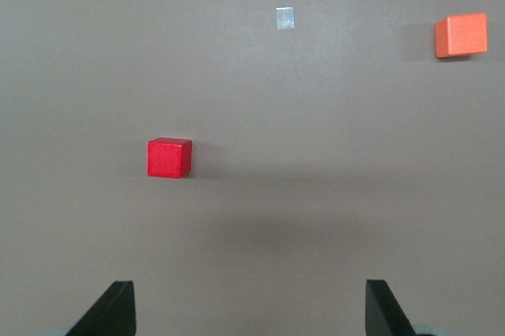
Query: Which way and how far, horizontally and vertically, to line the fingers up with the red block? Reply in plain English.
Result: The offset is 13.7 cm to the left and 0.8 cm up.
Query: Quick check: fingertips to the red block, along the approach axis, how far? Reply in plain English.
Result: 37.0 cm along the approach axis.
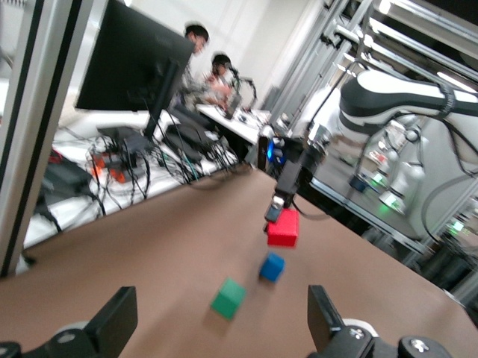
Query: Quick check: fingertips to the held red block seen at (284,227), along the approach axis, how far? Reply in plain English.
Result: 40.3 cm along the approach axis.
